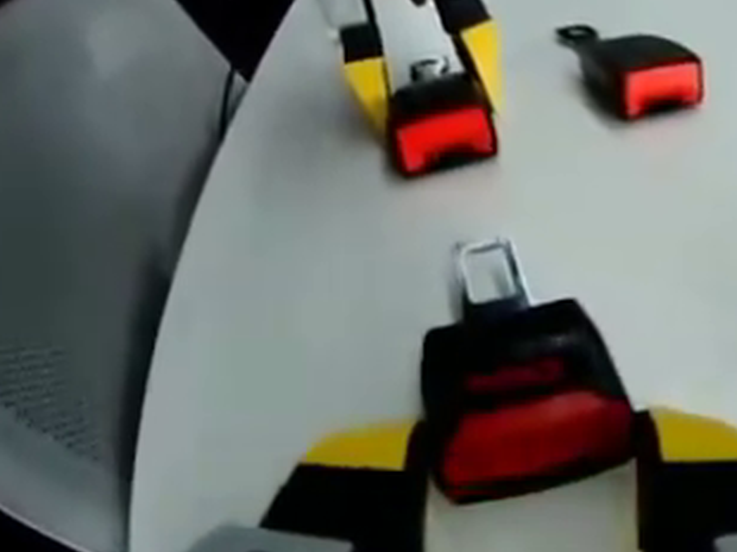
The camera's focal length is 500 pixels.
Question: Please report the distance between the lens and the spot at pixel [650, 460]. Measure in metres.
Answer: From the viewpoint of this photo, the spot at pixel [650, 460] is 0.084 metres away.

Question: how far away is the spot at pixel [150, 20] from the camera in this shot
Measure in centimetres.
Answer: Relative to the camera, the spot at pixel [150, 20] sits at a depth of 37.4 centimetres.

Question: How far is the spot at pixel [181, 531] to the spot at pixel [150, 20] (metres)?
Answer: The distance separating the spot at pixel [181, 531] and the spot at pixel [150, 20] is roughly 0.397 metres.

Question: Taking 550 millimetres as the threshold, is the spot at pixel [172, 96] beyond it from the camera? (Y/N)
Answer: N

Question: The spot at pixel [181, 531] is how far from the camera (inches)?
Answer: Measured from the camera, the spot at pixel [181, 531] is 5.7 inches away.

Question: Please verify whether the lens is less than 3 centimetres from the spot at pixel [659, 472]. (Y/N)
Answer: N

